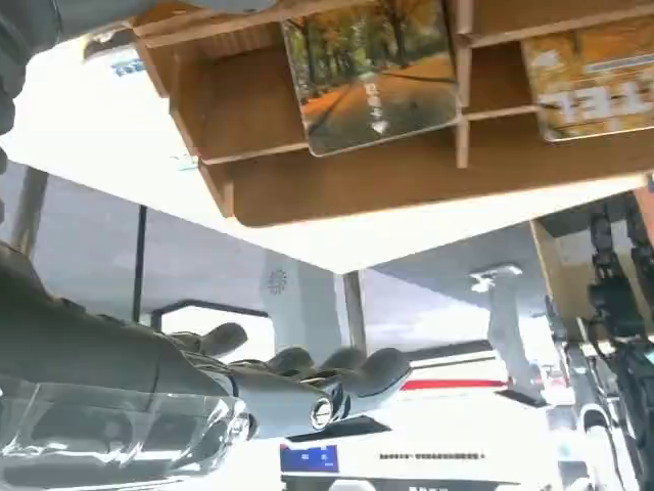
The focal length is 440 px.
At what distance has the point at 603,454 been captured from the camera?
1.72 m

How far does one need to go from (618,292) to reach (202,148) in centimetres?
219.2

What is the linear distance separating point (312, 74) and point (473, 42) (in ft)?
0.18

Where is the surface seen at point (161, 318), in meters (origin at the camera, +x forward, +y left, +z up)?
(3.578, 1.369, -0.605)

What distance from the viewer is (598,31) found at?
14.7 centimetres

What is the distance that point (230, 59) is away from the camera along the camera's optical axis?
0.19 metres

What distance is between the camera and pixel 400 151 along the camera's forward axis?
0.19m

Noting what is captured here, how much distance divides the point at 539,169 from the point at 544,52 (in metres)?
0.04

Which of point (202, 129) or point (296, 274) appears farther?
point (296, 274)

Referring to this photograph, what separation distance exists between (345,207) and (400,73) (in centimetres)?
5.7

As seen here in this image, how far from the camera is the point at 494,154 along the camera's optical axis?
0.595 ft

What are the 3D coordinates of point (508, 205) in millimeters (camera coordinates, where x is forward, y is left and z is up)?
(529, -211, 47)

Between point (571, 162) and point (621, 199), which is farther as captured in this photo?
point (621, 199)

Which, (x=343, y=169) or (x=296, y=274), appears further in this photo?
(x=296, y=274)

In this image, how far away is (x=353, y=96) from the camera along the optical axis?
15.8 centimetres

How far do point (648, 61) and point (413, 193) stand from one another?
85mm

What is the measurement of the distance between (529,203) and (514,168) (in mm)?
389

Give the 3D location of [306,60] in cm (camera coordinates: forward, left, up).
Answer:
(15.8, 0.8, 6.6)

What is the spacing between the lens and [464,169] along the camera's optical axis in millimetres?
180

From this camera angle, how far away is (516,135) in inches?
7.18

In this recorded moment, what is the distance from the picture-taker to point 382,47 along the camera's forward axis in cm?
15.4
